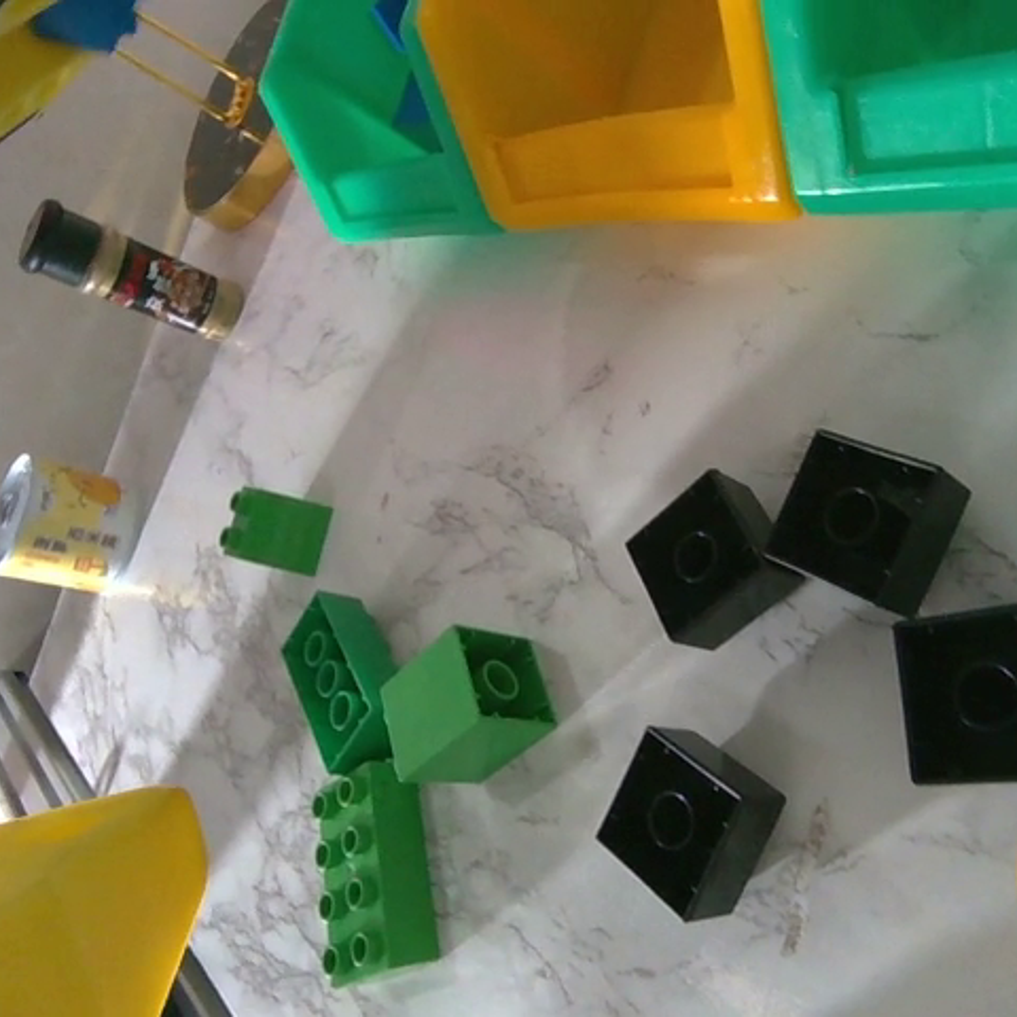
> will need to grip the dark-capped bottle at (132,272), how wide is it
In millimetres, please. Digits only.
36
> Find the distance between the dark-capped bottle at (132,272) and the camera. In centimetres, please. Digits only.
45.4
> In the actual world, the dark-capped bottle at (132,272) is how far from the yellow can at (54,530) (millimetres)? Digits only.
159
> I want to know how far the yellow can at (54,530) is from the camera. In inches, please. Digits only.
19.0
